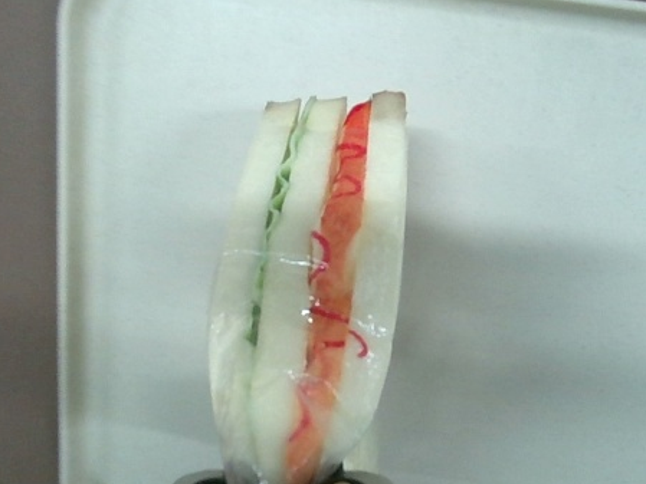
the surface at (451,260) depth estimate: 9.3 inches
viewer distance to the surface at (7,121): 9.4 inches
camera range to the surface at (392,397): 9.9 inches
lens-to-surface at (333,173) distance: 6.2 inches
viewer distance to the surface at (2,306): 10.0 inches
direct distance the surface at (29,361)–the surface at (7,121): 4.3 inches
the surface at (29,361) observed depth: 10.2 inches
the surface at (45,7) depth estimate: 9.0 inches
